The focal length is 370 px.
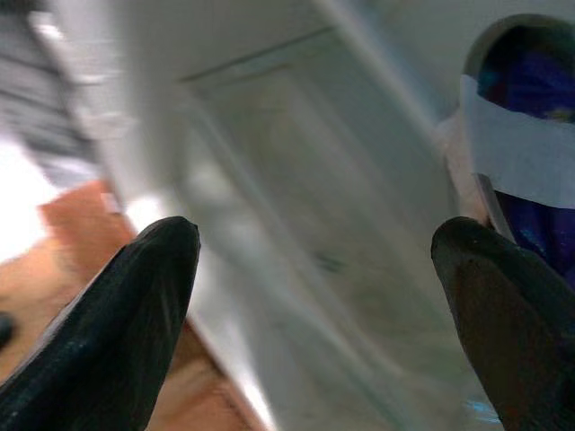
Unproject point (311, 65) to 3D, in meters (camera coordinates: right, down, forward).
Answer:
(0.029, -0.163, 0.406)

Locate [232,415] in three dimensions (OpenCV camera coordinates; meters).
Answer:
(-0.069, 0.269, 0.480)

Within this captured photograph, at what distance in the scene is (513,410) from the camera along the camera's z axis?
0.228 feet

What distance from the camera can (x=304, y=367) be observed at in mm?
467

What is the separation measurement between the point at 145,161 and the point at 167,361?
0.367 m

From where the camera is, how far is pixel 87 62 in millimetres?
258

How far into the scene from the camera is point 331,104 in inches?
15.76

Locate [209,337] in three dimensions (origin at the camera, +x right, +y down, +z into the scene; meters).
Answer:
(-0.095, 0.159, 0.460)

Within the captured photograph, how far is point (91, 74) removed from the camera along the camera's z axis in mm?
268

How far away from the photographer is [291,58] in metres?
0.400

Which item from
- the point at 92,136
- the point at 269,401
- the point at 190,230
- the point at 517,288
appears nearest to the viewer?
the point at 517,288

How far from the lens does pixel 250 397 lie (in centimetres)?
44.6

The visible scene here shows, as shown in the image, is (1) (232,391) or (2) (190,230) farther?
(1) (232,391)

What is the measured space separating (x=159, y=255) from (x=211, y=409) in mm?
481

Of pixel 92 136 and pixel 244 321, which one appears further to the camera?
pixel 244 321

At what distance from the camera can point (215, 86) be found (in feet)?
1.180

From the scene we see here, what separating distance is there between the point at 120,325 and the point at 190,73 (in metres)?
0.313

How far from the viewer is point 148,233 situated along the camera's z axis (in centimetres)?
8.6

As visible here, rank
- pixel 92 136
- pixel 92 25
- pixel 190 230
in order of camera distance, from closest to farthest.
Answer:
1. pixel 190 230
2. pixel 92 25
3. pixel 92 136

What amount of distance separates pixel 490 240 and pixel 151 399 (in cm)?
7.9

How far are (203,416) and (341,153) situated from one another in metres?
0.379

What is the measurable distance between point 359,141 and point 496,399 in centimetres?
34.0

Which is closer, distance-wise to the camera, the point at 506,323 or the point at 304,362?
the point at 506,323
